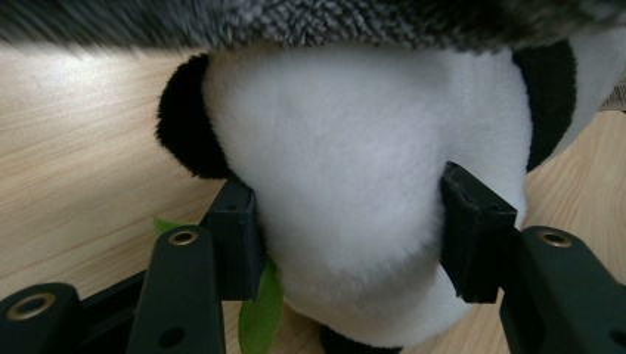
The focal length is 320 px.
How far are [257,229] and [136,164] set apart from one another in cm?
10.2

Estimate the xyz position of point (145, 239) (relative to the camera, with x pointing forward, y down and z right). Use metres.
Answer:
(0.137, 0.027, -0.071)

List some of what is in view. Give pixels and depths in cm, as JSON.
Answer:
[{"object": "green leaf", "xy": [260, 316], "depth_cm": 9.2}]

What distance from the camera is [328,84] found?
0.082 meters

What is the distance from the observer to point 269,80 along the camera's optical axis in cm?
8.3

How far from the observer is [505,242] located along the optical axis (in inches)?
2.78

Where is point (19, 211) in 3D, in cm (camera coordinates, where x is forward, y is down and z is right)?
(12.9, 1.4, -11.8)

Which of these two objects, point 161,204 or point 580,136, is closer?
point 161,204

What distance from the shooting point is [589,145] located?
1.078 feet

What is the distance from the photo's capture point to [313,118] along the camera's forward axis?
0.083m

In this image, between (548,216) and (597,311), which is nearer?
(597,311)

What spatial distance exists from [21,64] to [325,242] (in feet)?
0.655

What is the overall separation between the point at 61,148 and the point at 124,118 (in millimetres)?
33

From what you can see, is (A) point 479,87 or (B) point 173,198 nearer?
(A) point 479,87

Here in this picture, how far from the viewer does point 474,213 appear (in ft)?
0.231

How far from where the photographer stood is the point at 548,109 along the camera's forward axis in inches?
4.87

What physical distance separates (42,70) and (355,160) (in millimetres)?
193

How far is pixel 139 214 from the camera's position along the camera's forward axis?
0.142m
